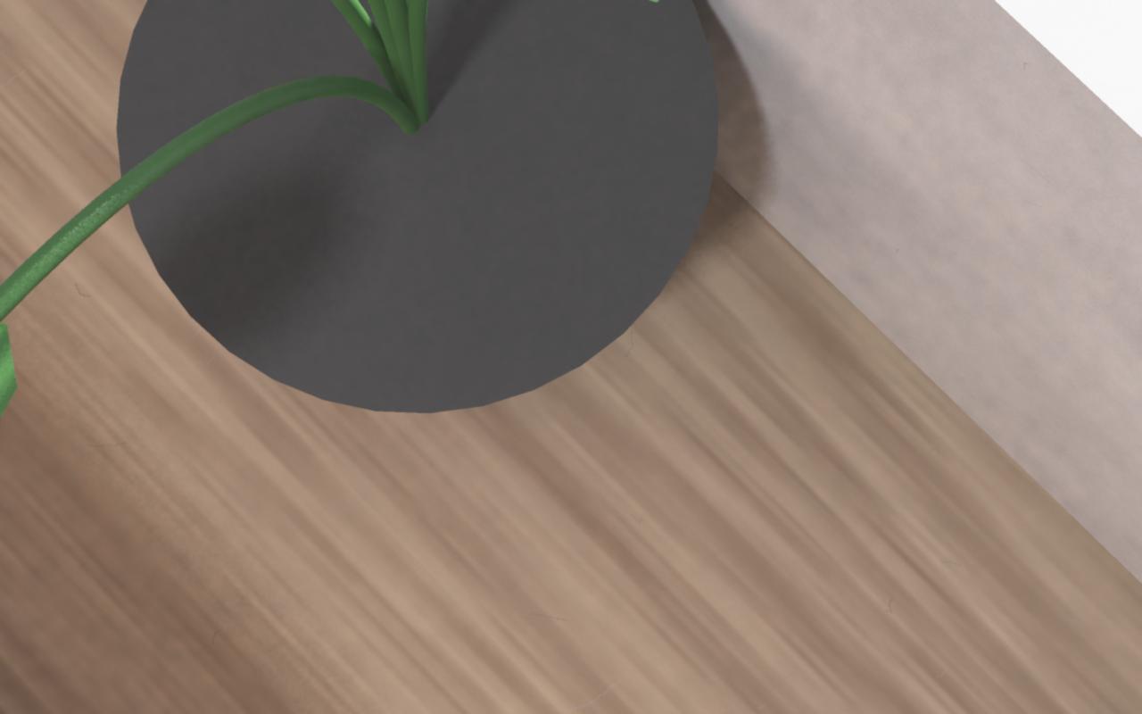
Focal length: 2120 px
Looking through the camera, the spot at <590, 559> is about 580 mm away.
Measured point to point, the spot at <590, 559> and the spot at <679, 357> are 62 mm apart.
From the viewpoint of this photo, the spot at <679, 357> is 590 mm away.
